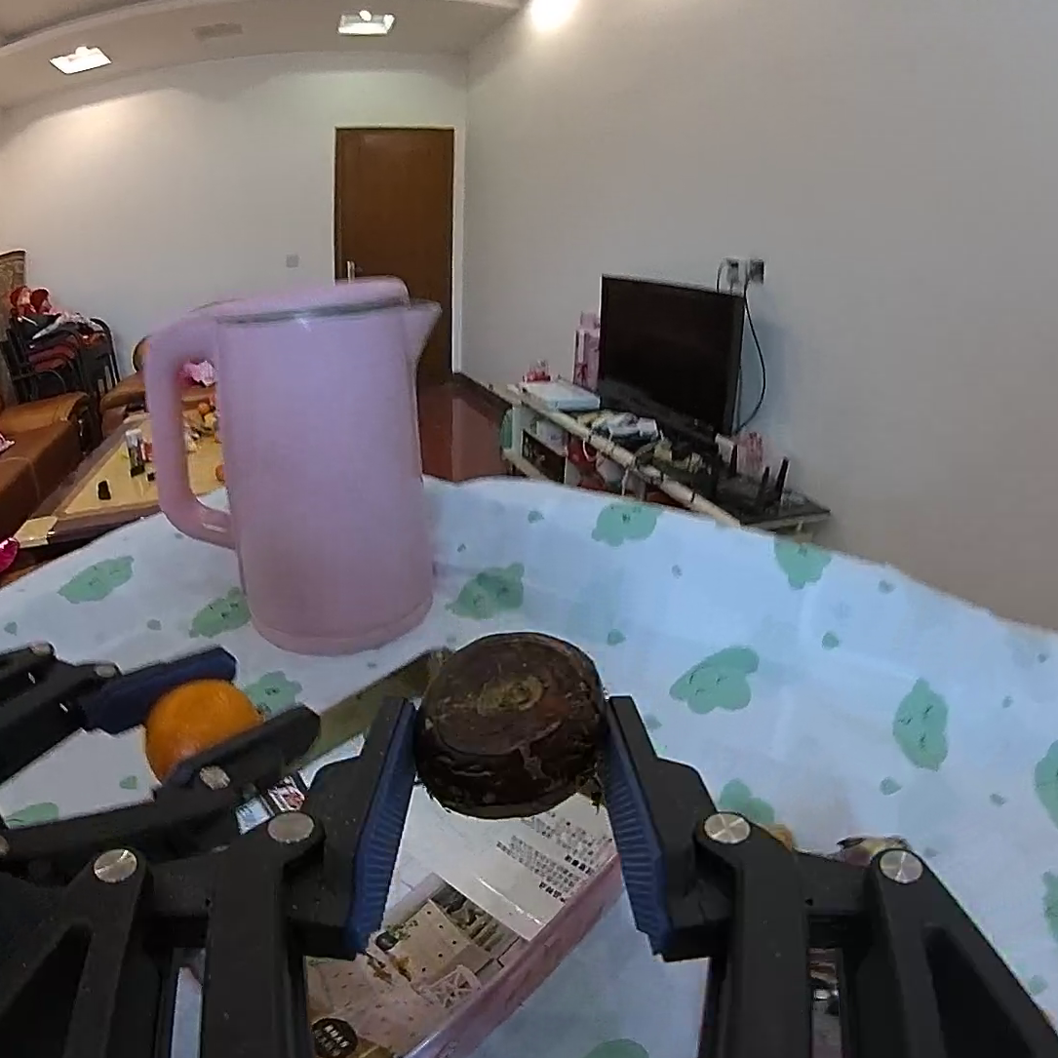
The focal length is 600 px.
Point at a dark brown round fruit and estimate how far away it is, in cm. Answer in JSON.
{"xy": [509, 725], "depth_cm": 10.5}
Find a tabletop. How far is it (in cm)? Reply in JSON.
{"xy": [790, 628], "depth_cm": 36.7}
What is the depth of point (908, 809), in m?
0.26
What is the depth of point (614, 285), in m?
2.04
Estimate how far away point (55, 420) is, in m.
2.54
